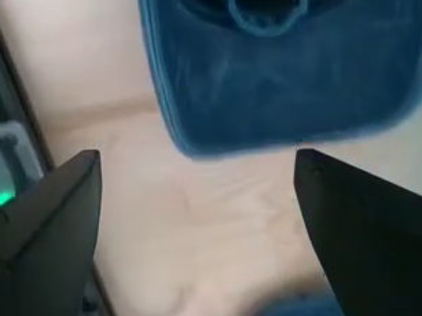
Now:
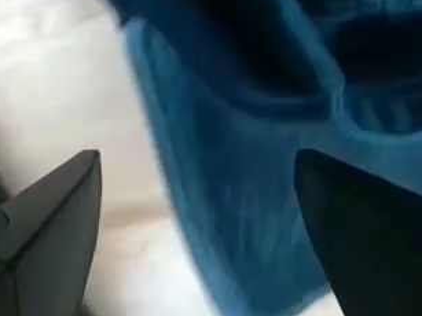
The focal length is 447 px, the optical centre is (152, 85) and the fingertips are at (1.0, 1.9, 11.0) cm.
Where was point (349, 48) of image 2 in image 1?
out of view
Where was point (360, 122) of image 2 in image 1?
[245, 19]
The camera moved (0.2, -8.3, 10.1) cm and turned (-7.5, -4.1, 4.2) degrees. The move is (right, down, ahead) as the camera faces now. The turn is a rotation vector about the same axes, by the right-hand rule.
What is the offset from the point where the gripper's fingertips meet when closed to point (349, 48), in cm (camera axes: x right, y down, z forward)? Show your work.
Match in image 1: out of view, so can't triangulate
Estimated depth ≈ 12.7 cm
Right of the camera = (x − centre x) × depth ÷ focal length = (349 − 152) × 12.7 ÷ 447 = 5.6 cm
Down from the camera = (y − centre y) × depth ÷ focal length = (48 − 85) × 12.7 ÷ 447 = -1.1 cm
From the fingertips = (right, down, depth) − fingertips = (5.6, -1.1, 12.7) − (1.0, 1.9, 11.0) = (4.6, -3.0, 1.7) cm
Between the fingers? no
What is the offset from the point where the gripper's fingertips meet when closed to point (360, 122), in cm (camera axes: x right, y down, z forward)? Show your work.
Match in image 1: (245, 19)
Lens distortion: small
Corrected for the turn = (245, 19) rotated by (7.5, 4.1, -4.2) degrees = (275, -52)
Parallax in y = -52 − 122 = -174 px
Pixels from centre = -52 − 85 = -137 px
Depth = (focal length × move down − pixels from centre × move ahead) ÷ parallax = (447 × (-8.3) − (-137) × 10.1) ÷ (-174) = (-3710.1 − (-1383.7)) ÷ (-174) = -2326.4 ÷ (-174) = 13.4 cm
Right of the camera = (x − centre x) × depth ÷ focal length = (360 − 152) × 13.4 ÷ 447 = 6.2 cm
Down from the camera = (y − centre y) × depth ÷ focal length = (122 − 85) × 13.4 ÷ 447 = 1.1 cm
From the fingertips = (right, down, depth) − fingertips = (6.2, 1.1, 13.4) − (1.0, 1.9, 11.0) = (5.2, -0.8, 2.4) cm
Between the fingers? no
